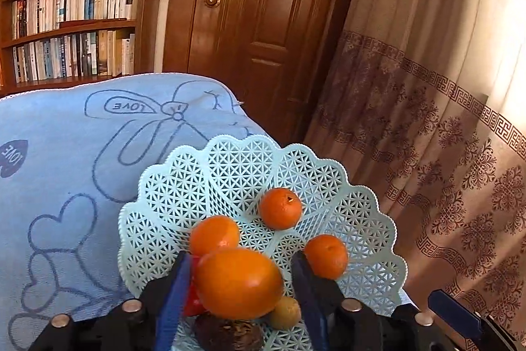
Q1. Report the point-to-point distance between the light blue towel near (22, 189) and the bookshelf near (140, 24).
(1) 187.0 cm
(2) 90.0 cm
A1. 2

Q2. From this photo, how wide is the smooth orange near (238, 283)?
(1) 37.6 cm
(2) 17.9 cm
(3) 8.5 cm
(4) 4.1 cm
A2. 4

